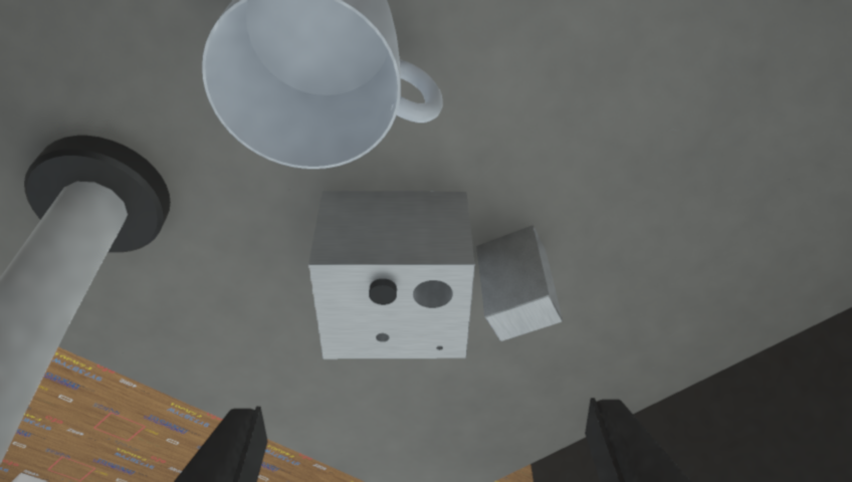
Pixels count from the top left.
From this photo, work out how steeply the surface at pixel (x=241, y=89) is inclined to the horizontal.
86°.
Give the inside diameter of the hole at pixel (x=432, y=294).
27 millimetres.
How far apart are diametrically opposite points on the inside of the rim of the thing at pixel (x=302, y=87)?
94 millimetres.
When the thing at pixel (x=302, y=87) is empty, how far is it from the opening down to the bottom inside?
72 millimetres.
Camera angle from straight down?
41°.
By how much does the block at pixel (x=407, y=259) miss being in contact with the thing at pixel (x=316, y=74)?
73 millimetres.
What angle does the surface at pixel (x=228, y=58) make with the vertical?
4°.
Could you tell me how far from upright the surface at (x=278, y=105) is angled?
5°.
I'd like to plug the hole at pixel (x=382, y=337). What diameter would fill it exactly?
10 millimetres.
